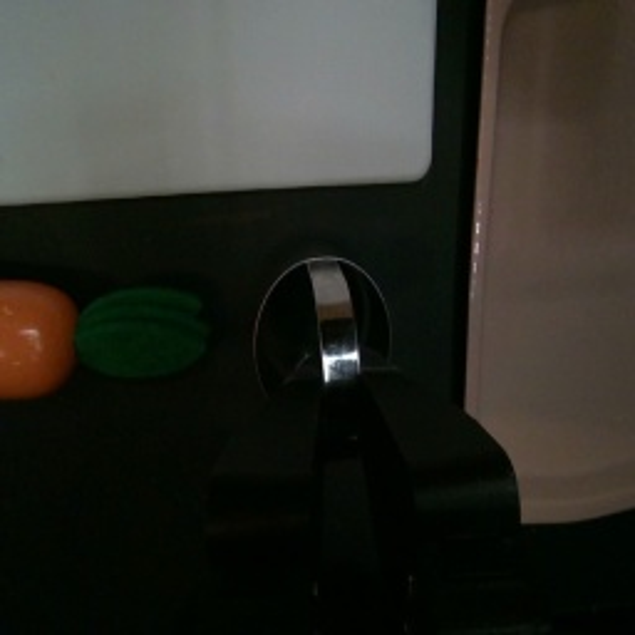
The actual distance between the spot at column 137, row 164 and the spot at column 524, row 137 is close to 17.9 cm.
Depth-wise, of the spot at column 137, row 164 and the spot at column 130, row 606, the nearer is the spot at column 137, row 164.
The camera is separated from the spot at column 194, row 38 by 15.8 cm.
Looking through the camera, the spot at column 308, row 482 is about 7.4 cm away.
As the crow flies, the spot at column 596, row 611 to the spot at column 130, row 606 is 29.0 cm.
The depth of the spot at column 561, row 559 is 24.1 cm.
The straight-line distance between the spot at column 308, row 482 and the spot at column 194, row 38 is 14.6 cm.
